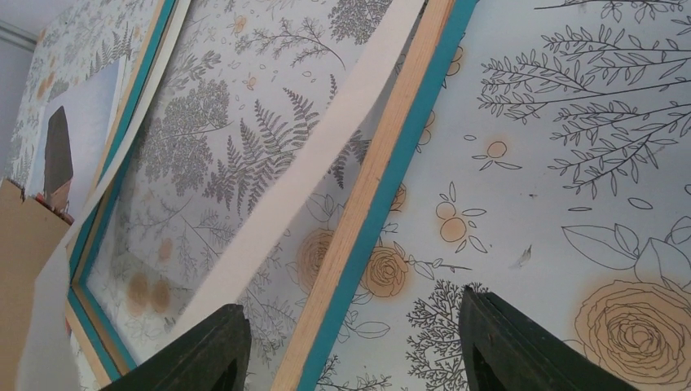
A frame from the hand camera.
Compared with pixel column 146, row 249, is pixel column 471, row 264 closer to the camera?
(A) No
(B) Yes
B
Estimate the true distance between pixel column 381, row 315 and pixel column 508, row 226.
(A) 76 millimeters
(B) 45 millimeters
A
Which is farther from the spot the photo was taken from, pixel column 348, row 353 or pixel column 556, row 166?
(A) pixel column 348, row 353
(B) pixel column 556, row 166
A
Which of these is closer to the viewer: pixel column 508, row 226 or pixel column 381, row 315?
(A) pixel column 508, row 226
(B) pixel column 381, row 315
A
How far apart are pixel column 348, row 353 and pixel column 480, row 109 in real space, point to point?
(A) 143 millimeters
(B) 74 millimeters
A
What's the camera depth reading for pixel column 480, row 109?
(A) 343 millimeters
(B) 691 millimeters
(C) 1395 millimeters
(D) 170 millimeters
D
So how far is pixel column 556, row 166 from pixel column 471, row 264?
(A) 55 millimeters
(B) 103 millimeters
A
